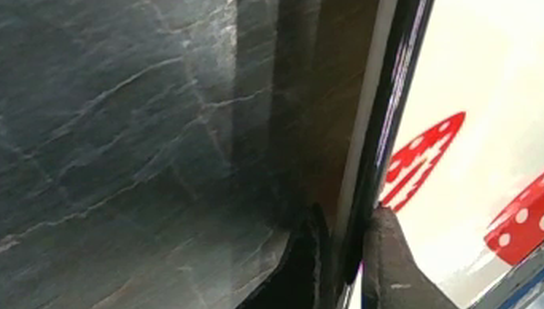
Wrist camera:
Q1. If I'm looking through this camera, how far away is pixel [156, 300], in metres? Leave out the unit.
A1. 0.133

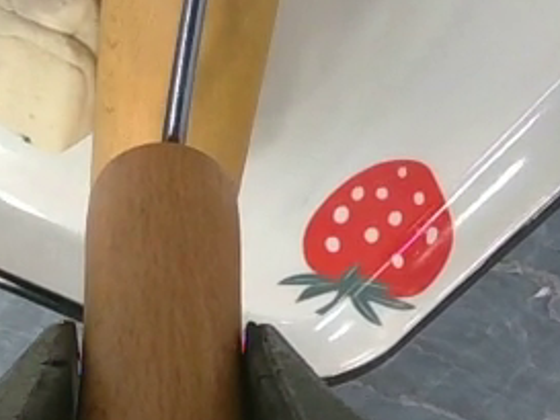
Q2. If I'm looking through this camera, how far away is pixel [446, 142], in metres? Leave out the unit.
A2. 0.273

